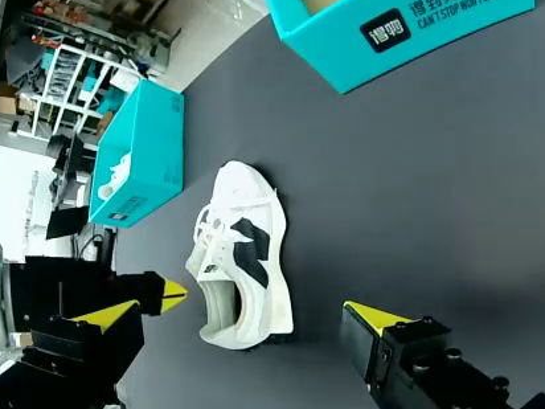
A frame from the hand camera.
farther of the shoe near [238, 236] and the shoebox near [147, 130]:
shoebox
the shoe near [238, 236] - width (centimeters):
12.7
